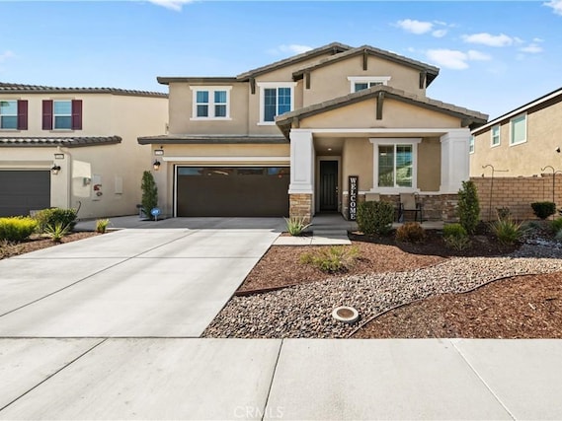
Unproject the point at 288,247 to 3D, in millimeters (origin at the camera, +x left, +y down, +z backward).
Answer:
(-197, 919, -8241)

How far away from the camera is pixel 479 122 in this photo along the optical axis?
34.0 ft

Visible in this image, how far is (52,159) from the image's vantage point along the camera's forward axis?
1488 centimetres

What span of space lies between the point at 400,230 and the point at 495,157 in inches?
700

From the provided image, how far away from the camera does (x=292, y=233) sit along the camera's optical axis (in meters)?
9.75

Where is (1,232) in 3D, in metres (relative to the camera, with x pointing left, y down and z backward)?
(7.42, 0.58, -9.01)

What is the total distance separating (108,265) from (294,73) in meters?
12.0

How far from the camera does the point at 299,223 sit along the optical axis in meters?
10.1

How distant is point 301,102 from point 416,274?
12.3 metres

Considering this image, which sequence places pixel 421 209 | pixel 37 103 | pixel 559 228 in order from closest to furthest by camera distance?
pixel 559 228 → pixel 421 209 → pixel 37 103

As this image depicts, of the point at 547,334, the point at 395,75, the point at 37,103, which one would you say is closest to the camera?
the point at 547,334

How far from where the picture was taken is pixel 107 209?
16.9 meters

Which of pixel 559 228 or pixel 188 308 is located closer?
pixel 188 308

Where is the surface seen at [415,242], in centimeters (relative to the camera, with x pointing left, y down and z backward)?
(-338, 79, -842)

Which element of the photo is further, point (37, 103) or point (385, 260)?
point (37, 103)

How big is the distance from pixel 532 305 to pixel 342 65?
13.3m

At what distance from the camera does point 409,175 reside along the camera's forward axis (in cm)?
1285

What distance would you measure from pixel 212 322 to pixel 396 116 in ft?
29.0

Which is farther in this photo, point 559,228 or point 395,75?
point 395,75

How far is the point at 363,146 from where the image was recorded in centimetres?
1324

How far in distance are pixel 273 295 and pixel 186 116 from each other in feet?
46.6

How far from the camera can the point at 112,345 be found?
362 centimetres

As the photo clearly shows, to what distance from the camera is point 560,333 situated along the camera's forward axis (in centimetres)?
373
